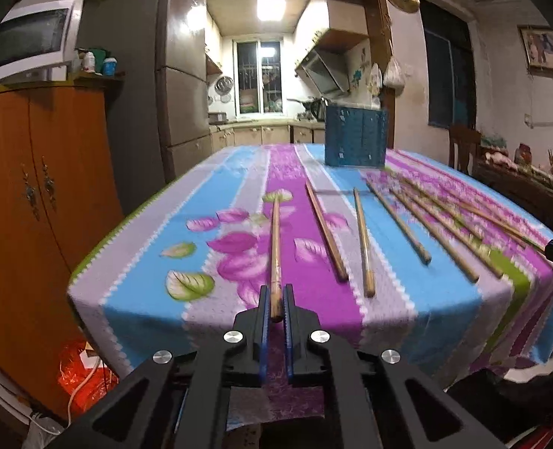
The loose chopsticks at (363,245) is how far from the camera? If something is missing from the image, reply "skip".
Maybe 202 millimeters.
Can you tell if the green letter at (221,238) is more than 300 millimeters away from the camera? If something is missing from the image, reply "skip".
skip
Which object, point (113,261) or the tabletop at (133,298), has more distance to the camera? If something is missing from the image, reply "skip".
Point (113,261) is farther.
